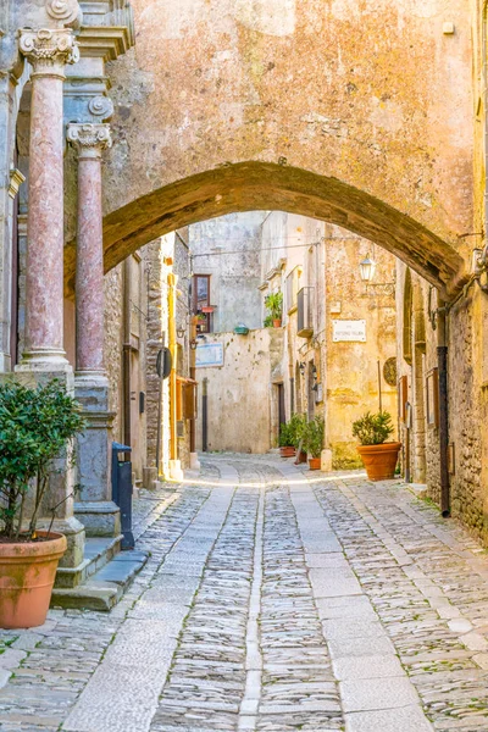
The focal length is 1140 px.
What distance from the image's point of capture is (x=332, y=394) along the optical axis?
22344 mm

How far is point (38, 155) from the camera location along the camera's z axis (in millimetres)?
7746

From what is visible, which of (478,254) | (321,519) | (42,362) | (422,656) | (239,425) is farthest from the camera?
(239,425)

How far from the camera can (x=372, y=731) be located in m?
4.28

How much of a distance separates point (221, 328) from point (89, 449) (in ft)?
116

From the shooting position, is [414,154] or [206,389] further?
[206,389]

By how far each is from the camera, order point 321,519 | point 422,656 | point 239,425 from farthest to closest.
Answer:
point 239,425 > point 321,519 > point 422,656

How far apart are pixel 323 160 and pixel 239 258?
33955mm

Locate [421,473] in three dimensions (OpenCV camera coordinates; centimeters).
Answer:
(260, 158, 1670)

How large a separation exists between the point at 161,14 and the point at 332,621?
6804 mm

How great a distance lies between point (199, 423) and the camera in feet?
135

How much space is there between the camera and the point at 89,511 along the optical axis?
9.24 metres

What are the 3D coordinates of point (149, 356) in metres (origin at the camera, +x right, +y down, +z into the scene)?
(-1.65, -0.16, 19.95)

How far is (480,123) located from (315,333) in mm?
14660

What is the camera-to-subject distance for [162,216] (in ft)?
40.9

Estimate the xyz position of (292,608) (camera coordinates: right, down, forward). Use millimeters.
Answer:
(311, 1563, 7367)

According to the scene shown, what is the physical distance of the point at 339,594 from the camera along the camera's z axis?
7.80 m

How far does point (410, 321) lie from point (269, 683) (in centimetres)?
1327

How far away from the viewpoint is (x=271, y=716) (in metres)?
4.63

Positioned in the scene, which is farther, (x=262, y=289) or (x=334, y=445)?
(x=262, y=289)

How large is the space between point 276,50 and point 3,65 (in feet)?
14.3

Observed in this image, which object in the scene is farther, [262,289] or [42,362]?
[262,289]

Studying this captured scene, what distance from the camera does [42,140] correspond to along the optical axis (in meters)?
7.75
